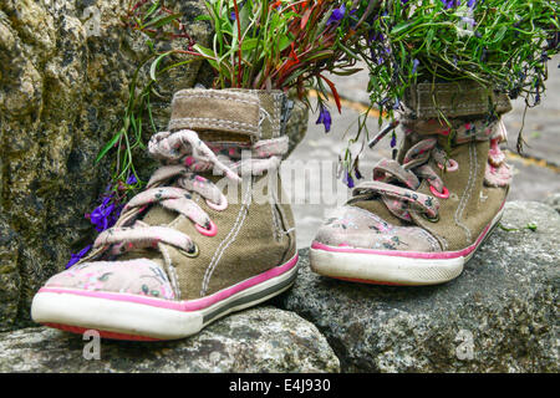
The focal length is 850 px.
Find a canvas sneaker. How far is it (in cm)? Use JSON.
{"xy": [188, 226], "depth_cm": 50.2}
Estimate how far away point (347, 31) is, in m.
0.540
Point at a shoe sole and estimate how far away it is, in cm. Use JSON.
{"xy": [151, 309], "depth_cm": 45.4}
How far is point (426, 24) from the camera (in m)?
0.509
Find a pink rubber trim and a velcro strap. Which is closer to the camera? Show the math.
Pink rubber trim: at (182, 304), depth ≈ 47.2 cm
Velcro strap: at (454, 100), depth ≈ 56.9 cm
Compare the depths: 47.2 < 56.9
Closer: pink rubber trim
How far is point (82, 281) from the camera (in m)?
0.456
